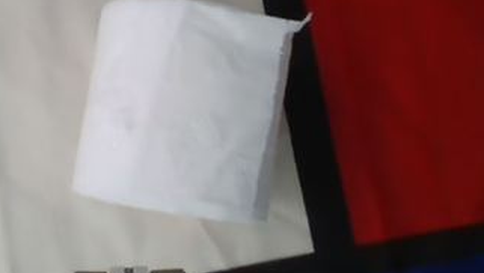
What would you say the width of the white toilet paper seen at (183,116) is?
Roughly 10.3 centimeters

Give the depth of the white toilet paper seen at (183,116) relative to the camera.
Roughly 33.8 centimeters

